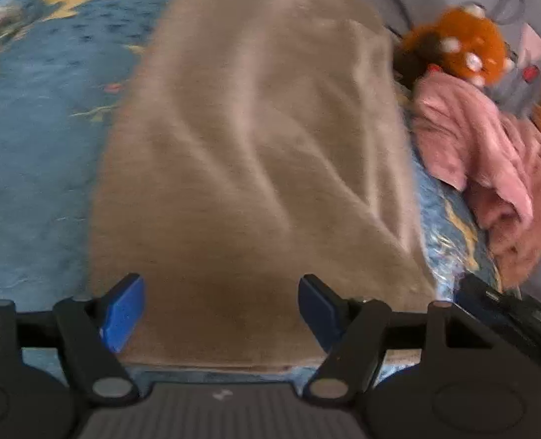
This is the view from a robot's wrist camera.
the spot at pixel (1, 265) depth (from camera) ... 16 cm
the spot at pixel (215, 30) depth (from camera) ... 31 cm
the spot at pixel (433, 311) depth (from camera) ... 9 cm
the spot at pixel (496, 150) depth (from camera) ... 46 cm
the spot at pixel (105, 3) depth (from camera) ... 29 cm
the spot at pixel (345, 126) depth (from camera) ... 34 cm
